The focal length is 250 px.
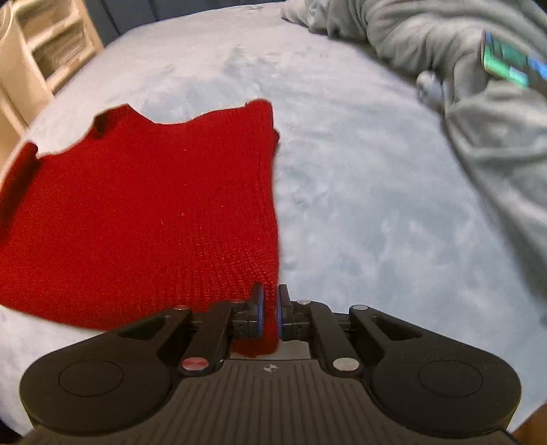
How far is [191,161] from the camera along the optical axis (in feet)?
0.75

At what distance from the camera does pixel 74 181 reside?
266 mm

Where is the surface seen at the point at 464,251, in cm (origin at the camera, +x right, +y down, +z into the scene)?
(20.4, 2.2, 21.1)

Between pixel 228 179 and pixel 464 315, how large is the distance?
0.826 feet

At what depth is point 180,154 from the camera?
9.34 inches

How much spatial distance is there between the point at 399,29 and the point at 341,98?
0.21 m

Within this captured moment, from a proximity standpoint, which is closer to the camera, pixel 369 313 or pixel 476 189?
pixel 369 313

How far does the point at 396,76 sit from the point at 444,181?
0.28 meters

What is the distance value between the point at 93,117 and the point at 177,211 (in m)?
0.42

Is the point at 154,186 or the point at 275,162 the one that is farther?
the point at 275,162

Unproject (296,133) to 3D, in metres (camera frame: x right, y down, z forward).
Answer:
(0.034, -0.124, 0.313)

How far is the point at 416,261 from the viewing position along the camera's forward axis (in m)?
0.21

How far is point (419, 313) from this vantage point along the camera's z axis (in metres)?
0.19

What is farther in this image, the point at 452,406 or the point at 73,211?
the point at 73,211

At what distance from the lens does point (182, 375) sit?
0.05 meters

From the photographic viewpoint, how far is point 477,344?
164 mm

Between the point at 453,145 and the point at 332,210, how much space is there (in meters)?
0.23

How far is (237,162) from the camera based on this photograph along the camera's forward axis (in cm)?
22.5

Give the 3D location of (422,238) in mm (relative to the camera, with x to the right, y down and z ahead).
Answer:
(153, 8, 225)

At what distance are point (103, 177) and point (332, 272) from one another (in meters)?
0.28

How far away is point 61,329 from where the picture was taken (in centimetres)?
18.8

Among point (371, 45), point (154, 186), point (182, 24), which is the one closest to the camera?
point (154, 186)

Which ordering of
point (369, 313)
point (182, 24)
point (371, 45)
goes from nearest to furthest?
point (369, 313), point (371, 45), point (182, 24)
